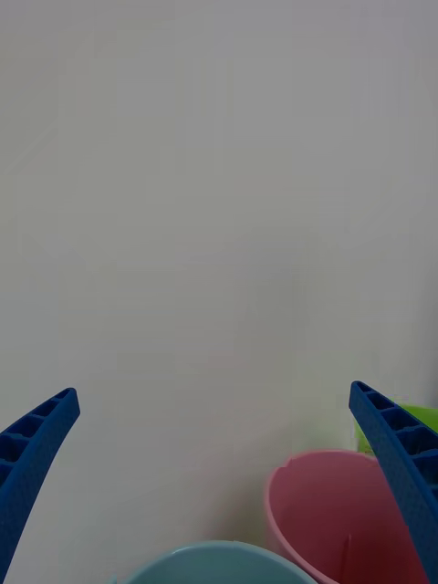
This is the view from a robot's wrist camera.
distant one of the surface at x=23, y=113, the surface at x=154, y=151	surface at x=154, y=151
estimated depth of the surface at x=192, y=313 (cm)	33.0
the surface at x=145, y=441 compared to the surface at x=142, y=29, nearer	surface at x=142, y=29
farther one between the surface at x=339, y=38 and the surface at x=25, y=303	surface at x=339, y=38
the surface at x=154, y=151 ↔ the surface at x=23, y=113 distance (cm)	9.6
Distance (the surface at x=339, y=38, the surface at x=142, y=29) (cm)	25.9
